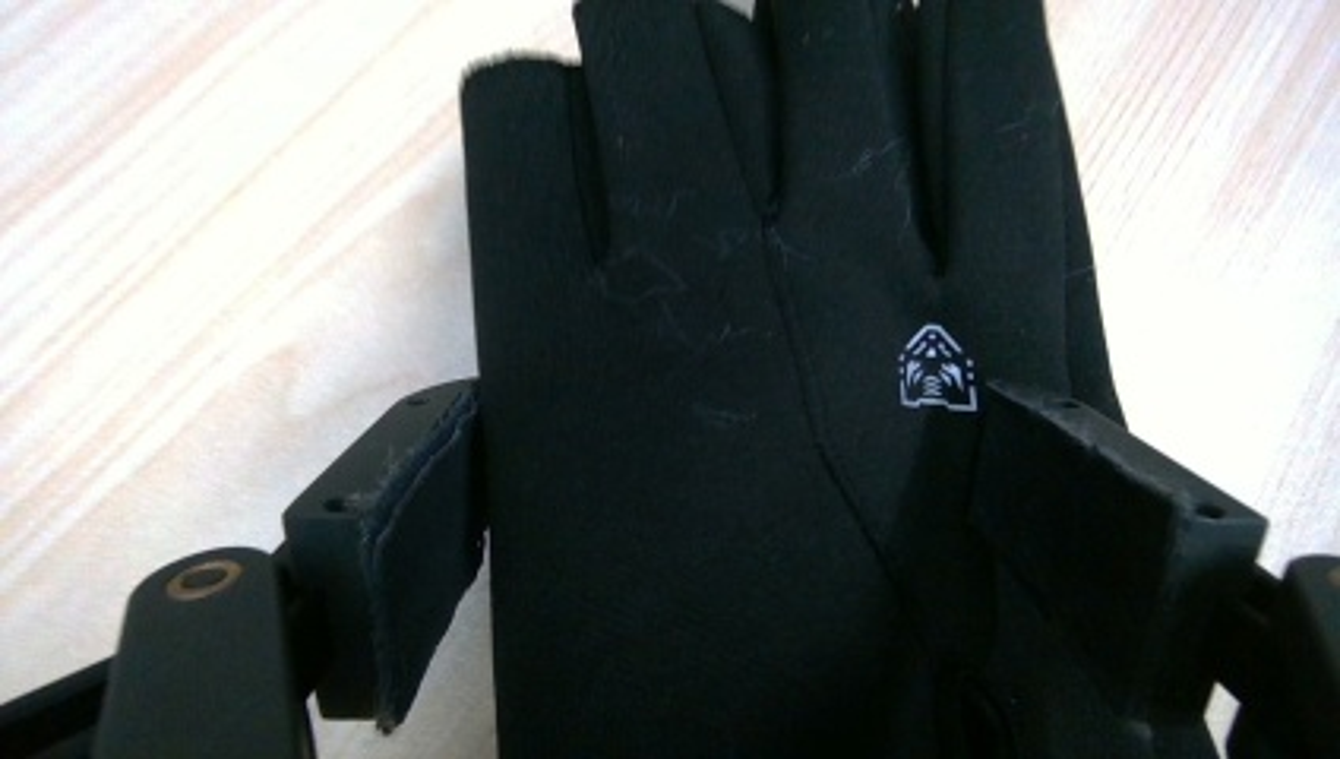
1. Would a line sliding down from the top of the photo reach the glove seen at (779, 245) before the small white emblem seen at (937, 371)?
yes
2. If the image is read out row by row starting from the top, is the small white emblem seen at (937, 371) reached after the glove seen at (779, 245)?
yes
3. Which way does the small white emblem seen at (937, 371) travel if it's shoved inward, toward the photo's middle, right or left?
left
